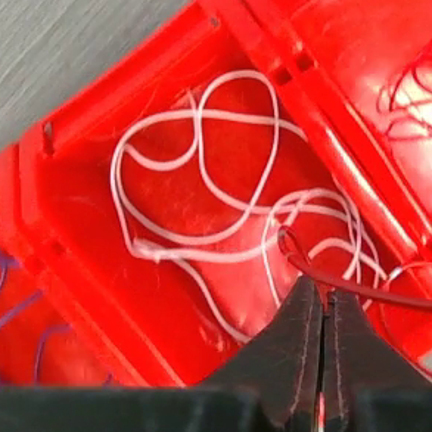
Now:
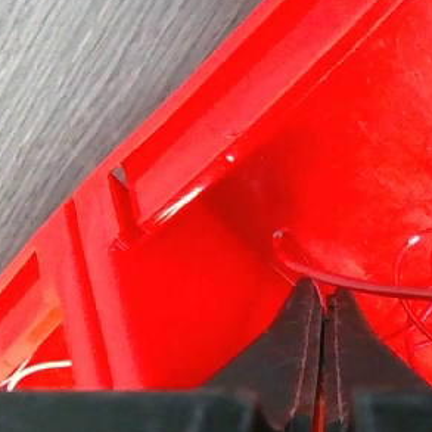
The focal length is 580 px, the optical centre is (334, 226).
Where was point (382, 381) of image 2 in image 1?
on the gripper
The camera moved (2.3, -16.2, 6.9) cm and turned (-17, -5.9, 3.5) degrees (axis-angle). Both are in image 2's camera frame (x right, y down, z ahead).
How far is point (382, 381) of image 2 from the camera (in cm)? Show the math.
Match in image 1: it moves with the camera, so can't triangulate
Depth: about 8.5 cm
